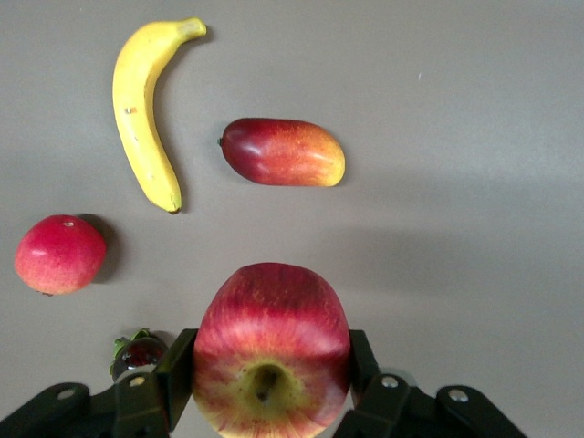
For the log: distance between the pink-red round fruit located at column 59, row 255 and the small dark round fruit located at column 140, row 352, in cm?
approximately 13.1 cm
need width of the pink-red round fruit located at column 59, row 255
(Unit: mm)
approximately 73 mm
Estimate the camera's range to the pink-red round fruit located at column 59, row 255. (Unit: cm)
approximately 33.3 cm
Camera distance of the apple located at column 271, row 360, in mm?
approximately 132 mm
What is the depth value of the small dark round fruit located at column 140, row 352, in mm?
approximately 378 mm
